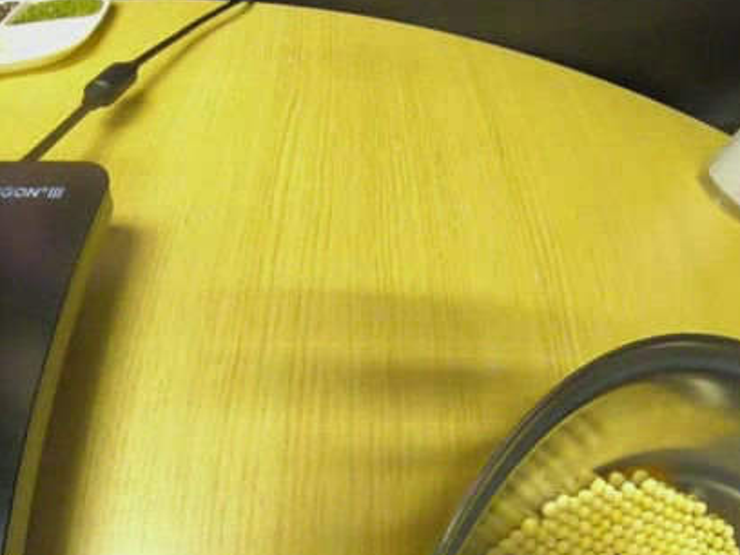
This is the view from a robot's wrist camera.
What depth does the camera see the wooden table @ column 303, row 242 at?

25.2 cm.

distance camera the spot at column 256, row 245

24.5 cm.

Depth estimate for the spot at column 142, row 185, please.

25.5 cm.

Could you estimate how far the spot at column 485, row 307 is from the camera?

25.2 cm.

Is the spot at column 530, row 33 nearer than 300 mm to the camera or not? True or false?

False.

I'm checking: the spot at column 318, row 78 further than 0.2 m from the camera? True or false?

True.

